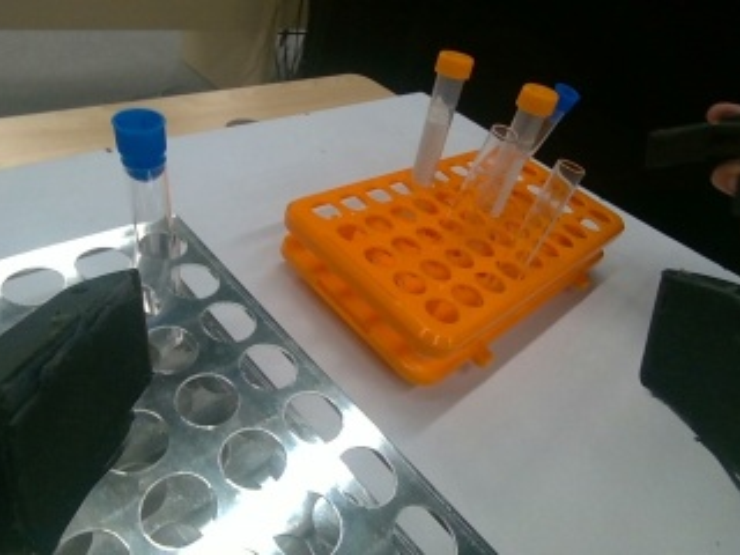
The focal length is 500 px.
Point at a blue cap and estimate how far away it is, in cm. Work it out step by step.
Pixel: (139, 121)
Opposite edges: (138, 109), (138, 176)
Apparent size = 176 - 109 = 67 px
Physical size: about 2.2 cm
Distance = focal length * physical size / apparent size = 500 * 2.2 / 67 = 16.4 cm
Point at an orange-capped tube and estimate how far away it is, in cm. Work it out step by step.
Pixel: (452, 68)
Opposite edges: (415, 180), (458, 51)
Apparent size = sqrt((458 - 415)^2 + (180 - 51)^2) = 136 px
Physical size: about 8.3 cm
Distance = focal length * physical size / apparent size = 500 * 8.3 / 136 = 30.5 cm
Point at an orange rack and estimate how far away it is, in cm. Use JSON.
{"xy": [405, 260], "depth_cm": 27.4}
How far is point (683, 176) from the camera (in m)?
0.94
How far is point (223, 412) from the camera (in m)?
0.15
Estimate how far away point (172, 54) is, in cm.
215.6
